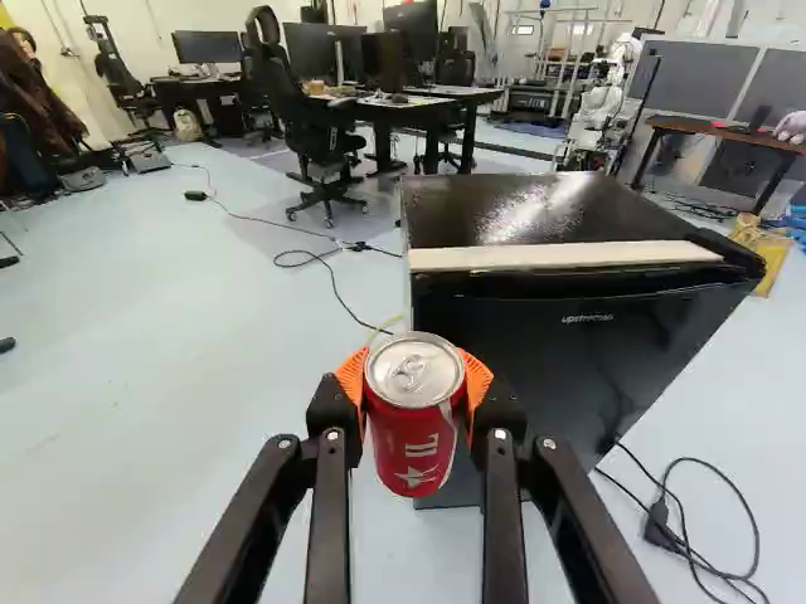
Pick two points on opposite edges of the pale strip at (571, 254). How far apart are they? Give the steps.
Physical size: about 42.3 cm
Endpoints: (408, 260), (709, 250)
Size in pixels = sqrt((709 - 408)^2 + (260 - 250)^2) = 301 px
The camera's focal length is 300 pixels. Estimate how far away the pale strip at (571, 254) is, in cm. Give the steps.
Distance = focal length * physical size / size in pixels = 300 * 42.3 / 301 = 42.2 cm
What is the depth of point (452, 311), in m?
0.404
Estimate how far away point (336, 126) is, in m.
1.820
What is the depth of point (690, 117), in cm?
253.0
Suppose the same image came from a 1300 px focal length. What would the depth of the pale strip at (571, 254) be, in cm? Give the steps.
Distance = focal length * physical size / size in pixels = 1300 * 42.3 / 301 = 182.7 cm
